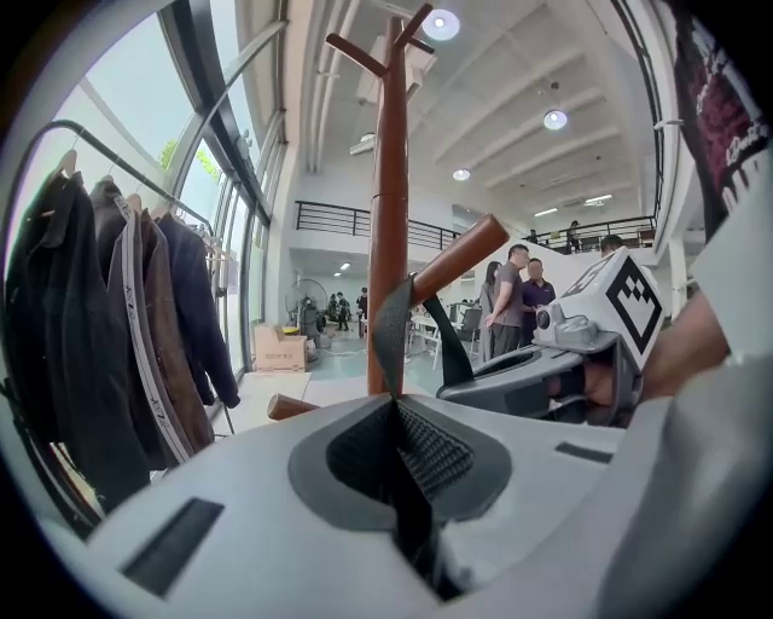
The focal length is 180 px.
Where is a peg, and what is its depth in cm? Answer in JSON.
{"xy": [465, 252], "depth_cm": 8.3}
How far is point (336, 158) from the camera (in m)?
4.28
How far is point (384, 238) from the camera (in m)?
0.13
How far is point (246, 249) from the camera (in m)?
2.11
